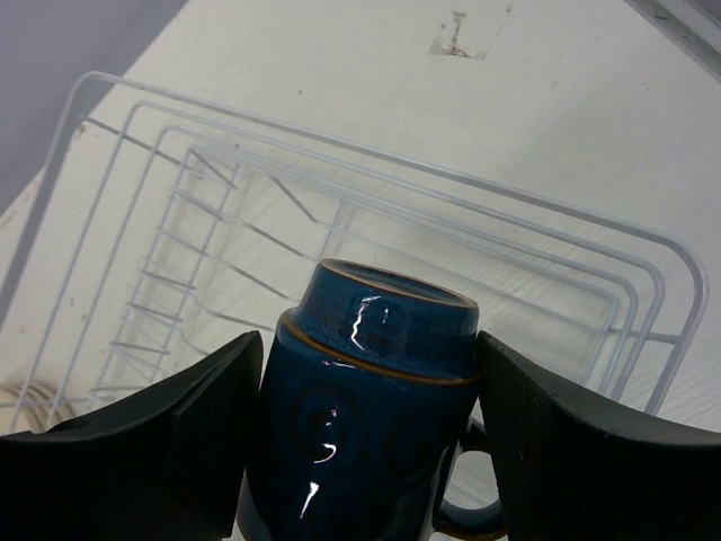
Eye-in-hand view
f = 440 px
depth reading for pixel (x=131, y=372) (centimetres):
42
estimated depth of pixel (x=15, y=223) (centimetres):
54
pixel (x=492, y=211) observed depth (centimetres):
29
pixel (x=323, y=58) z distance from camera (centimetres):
37
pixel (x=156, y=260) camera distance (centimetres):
43
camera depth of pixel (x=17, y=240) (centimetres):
53
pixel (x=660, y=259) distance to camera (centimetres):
25
